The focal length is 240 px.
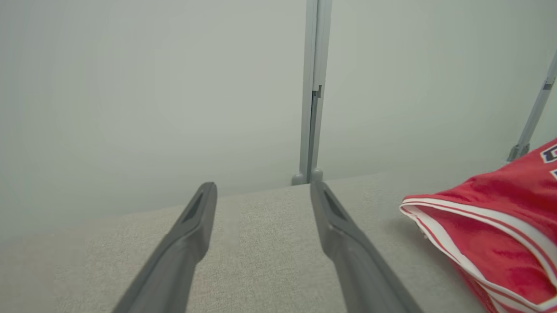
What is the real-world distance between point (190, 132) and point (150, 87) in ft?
0.44

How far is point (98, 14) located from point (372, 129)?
0.76 meters

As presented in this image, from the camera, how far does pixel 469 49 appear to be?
770 mm

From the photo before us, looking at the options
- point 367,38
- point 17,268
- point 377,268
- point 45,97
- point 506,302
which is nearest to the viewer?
point 377,268

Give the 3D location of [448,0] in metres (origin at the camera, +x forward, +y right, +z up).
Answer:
(0.686, 0.490, 0.451)

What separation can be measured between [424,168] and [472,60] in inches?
21.84

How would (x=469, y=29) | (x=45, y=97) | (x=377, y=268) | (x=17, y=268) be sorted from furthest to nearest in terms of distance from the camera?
(x=469, y=29) > (x=45, y=97) > (x=17, y=268) > (x=377, y=268)

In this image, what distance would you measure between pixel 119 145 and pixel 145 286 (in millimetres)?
601

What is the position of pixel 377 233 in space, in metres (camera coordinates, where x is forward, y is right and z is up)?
(0.294, 0.126, -0.098)

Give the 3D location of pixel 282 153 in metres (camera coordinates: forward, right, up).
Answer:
(0.694, 0.012, 0.010)

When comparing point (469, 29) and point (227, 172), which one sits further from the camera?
point (469, 29)

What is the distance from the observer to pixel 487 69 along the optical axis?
2.693ft

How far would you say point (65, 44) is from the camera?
1.468 feet

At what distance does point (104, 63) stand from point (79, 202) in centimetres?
34.8

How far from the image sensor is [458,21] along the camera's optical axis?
0.72 m

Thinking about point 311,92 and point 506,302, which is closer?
point 506,302

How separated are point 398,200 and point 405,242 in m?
0.10

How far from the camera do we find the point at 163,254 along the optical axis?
0.07 meters

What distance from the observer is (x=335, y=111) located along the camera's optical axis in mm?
709

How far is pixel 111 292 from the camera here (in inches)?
8.61

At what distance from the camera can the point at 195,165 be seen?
62.3cm

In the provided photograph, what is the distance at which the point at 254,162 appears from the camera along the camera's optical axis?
0.68 m
